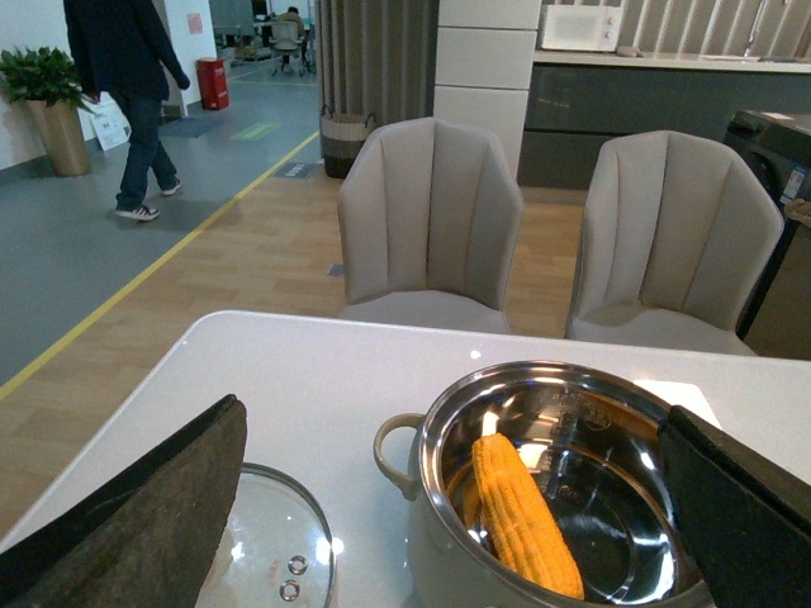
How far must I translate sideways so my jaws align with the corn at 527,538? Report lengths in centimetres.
right 8.1
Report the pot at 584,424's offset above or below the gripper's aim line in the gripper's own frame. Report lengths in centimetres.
down 25.3
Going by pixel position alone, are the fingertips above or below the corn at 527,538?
above
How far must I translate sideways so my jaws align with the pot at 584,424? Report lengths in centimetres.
right 15.8
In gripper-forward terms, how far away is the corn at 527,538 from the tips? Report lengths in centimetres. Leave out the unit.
15.6
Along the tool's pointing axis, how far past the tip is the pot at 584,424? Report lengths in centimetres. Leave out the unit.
27.3
